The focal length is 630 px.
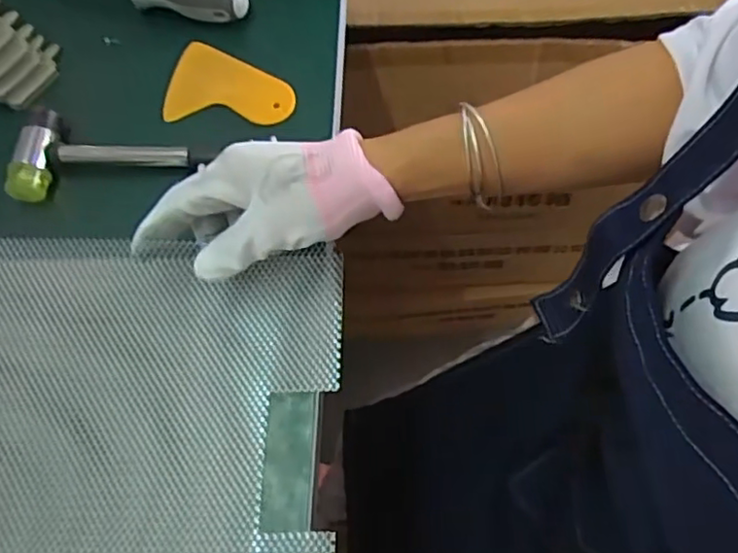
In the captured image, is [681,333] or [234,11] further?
[234,11]

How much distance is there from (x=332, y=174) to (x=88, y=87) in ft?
0.804

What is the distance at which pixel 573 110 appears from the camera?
1.100 feet

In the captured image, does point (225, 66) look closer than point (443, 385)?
Yes

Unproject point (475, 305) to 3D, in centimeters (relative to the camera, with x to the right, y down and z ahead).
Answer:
(17.2, 4.7, 100.2)

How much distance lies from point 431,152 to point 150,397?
21.4 centimetres

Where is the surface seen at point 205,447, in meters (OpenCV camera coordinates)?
(-0.094, 0.099, 0.370)

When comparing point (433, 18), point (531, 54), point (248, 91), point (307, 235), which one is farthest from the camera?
point (433, 18)

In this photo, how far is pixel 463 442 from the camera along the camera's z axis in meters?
0.514

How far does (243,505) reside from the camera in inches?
13.86

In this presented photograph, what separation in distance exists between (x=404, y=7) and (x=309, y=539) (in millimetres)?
526

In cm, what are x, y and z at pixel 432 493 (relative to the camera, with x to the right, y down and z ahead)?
(5.1, 17.4, 50.3)

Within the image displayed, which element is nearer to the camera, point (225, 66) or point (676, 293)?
point (676, 293)

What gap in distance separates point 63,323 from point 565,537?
36.8 cm

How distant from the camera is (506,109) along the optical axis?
13.47 inches

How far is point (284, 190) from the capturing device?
1.096ft

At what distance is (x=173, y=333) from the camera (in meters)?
0.383

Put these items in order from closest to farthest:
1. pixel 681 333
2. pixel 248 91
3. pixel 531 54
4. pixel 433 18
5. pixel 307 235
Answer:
pixel 681 333
pixel 307 235
pixel 248 91
pixel 531 54
pixel 433 18

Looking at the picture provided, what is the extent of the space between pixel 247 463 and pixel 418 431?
208 mm

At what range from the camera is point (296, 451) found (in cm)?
36.0

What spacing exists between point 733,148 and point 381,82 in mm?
378

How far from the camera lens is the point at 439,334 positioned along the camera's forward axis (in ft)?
3.712

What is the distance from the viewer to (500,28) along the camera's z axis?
0.649 meters
